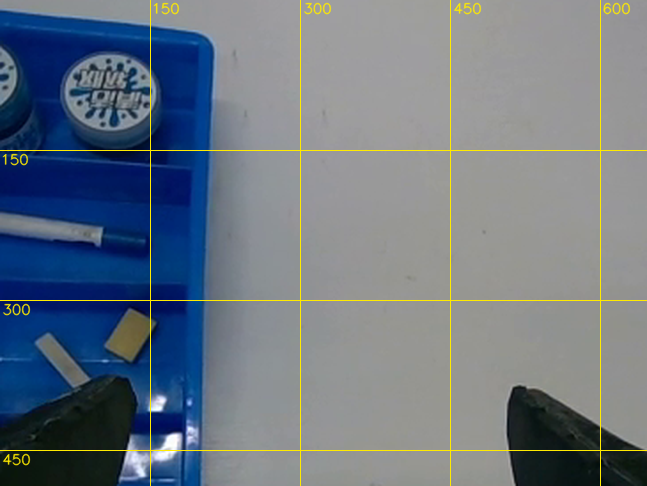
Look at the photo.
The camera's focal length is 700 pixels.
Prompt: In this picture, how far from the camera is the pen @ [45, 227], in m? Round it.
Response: ~0.48 meters.

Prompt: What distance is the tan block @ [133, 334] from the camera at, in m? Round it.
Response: ~0.47 meters.

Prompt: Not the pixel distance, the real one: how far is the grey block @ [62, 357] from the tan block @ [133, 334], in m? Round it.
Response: ~0.05 meters.

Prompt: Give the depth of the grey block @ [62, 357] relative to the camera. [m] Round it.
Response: ~0.45 meters.

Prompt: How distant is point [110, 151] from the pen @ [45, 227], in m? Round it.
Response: ~0.07 meters.

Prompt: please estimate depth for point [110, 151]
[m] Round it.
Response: ~0.48 meters.

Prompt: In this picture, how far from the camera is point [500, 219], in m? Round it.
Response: ~0.57 meters.

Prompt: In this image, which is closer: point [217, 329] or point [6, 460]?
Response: Point [6, 460].

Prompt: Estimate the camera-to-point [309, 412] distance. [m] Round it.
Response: ~0.49 meters.

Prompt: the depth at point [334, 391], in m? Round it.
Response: ~0.50 meters.

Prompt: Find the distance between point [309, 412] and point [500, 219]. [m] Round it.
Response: ~0.23 meters.

